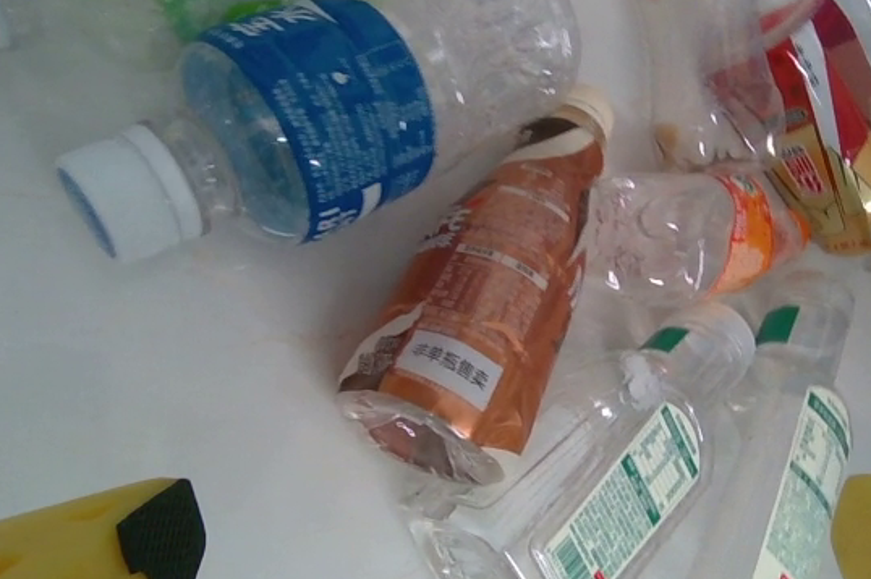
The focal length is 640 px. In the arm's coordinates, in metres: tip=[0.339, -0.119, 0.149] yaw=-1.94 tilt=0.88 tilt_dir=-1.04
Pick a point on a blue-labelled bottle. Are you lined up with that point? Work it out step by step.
Blue-labelled bottle: at (326, 104)
Spot straight below the gripper: (259, 454)
Offset right in the picture ≈ -0.008 m (measured parallel to the ground, though from here the point appears right of the landing spot)
Offset up in the picture ≈ 0.089 m
Picture right, in the arm's axes = (cos(yaw), sin(yaw)) = (cos(-1.94), sin(-1.94)) = (-0.361, -0.933)
Picture up, in the arm's axes = (-sin(yaw), cos(yaw)) = (0.933, -0.361)
Move = offset right * picture right + offset up * picture up = -0.008 * (-0.361, -0.933) + 0.089 * (0.933, -0.361) = (0.086, -0.025) m
Target = tip + move = (0.339, -0.119) + (0.086, -0.025) = (0.425, -0.144) m
Distance to move = sqrt(0.086^2 + (-0.025)^2) = 0.090 m
Lined up (within 0.02 m)? 0.090 >= 0.02, so no
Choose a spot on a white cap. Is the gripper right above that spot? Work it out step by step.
White cap: at (131, 191)
Spot straight below the gripper: (259, 454)
Offset right in the picture ≈ -0.046 m
Offset up in the picture ≈ 0.065 m
Picture right, in the arm's axes = (cos(yaw), sin(yaw)) = (cos(-1.94), sin(-1.94)) = (-0.361, -0.933)
Picture up, in the arm's axes = (-sin(yaw), cos(yaw)) = (0.933, -0.361)
Move = offset right * picture right + offset up * picture up = -0.046 * (-0.361, -0.933) + 0.065 * (0.933, -0.361) = (0.077, 0.019) m
Target = tip + move = (0.339, -0.119) + (0.077, 0.019) = (0.416, -0.100) m
Distance to move = sqrt(0.077^2 + 0.019^2) = 0.079 m
Lined up (within 0.02 m)? 0.079 >= 0.02, so no
